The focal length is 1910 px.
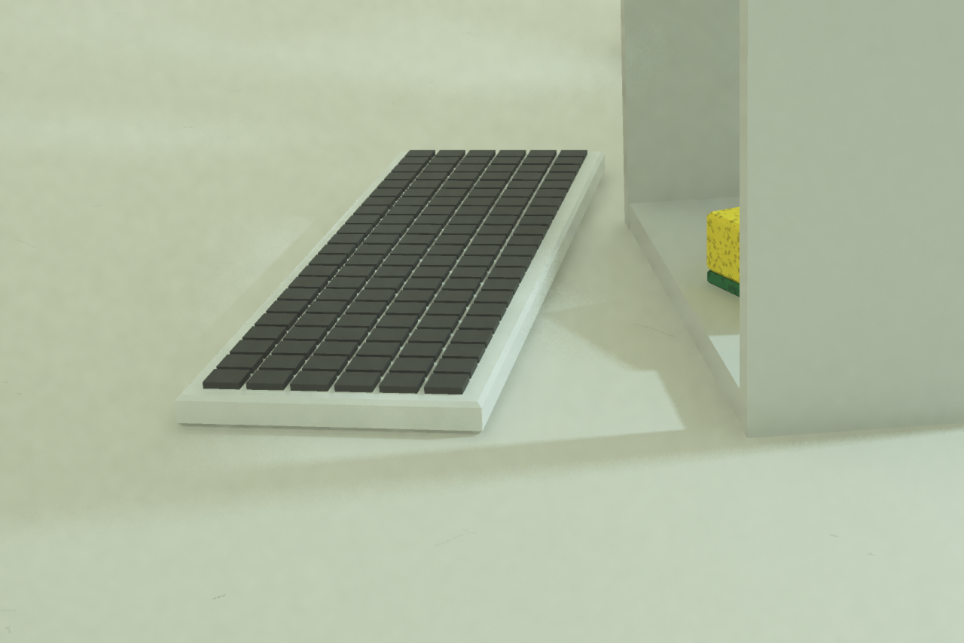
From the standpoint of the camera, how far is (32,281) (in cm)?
101.0

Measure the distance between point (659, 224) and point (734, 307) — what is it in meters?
0.146

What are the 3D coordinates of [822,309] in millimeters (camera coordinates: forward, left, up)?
(746, -133, 5)

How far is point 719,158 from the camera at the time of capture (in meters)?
1.048

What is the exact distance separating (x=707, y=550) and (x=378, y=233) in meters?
0.390

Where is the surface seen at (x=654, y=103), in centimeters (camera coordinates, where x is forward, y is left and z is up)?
(103.6, -9.3, 11.8)

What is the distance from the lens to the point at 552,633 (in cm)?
61.1

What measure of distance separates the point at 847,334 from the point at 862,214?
1.93 inches

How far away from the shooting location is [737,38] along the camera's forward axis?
102.8 centimetres

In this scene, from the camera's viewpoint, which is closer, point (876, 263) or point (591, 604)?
point (591, 604)

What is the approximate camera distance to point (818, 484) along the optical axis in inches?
28.13

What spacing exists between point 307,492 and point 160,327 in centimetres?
22.6

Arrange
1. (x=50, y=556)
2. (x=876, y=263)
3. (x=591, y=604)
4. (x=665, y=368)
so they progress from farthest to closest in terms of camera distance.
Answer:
(x=665, y=368)
(x=876, y=263)
(x=50, y=556)
(x=591, y=604)

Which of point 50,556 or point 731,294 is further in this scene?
point 731,294

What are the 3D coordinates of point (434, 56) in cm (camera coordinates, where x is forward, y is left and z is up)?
(157.8, 4.0, 22.0)

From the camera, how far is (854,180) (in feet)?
2.397

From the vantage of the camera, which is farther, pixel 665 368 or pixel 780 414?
pixel 665 368

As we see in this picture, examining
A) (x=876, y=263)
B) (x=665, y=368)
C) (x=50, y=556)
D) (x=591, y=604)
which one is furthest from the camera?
(x=665, y=368)

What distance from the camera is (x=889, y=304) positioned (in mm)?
748

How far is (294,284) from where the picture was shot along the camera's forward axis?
927mm

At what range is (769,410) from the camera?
0.758 m

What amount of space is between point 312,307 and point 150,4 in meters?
1.094

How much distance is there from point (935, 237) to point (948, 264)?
0.013 m
